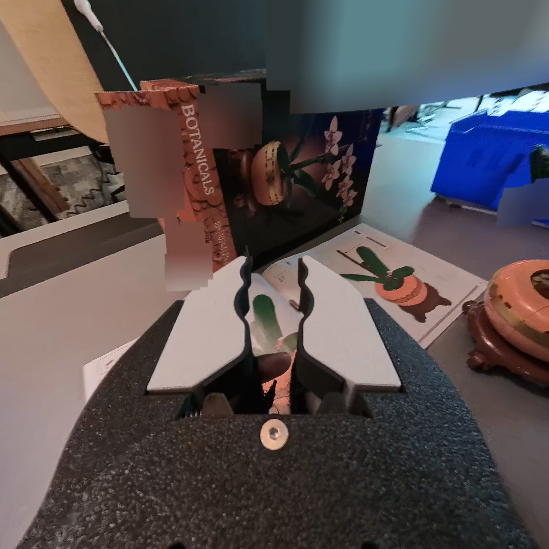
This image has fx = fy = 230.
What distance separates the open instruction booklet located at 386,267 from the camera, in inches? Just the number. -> 11.4
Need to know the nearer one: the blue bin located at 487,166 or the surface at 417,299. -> surface at 417,299
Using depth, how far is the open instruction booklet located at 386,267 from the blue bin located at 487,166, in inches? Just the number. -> 8.7
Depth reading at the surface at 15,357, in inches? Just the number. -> 9.0
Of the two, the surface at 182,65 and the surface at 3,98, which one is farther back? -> surface at 3,98
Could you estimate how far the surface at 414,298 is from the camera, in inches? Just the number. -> 9.8
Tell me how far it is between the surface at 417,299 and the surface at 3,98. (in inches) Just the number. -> 223.7
